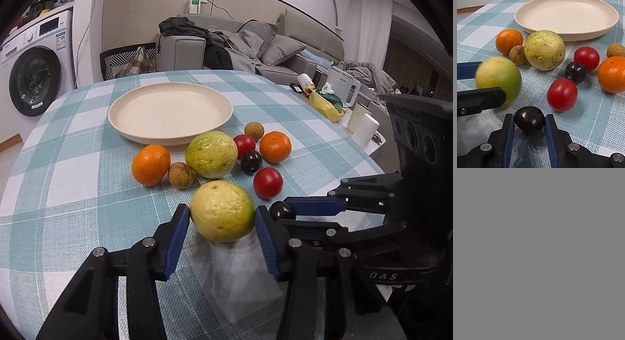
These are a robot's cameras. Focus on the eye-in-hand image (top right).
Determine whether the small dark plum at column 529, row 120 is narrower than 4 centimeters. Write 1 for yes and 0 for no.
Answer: 1
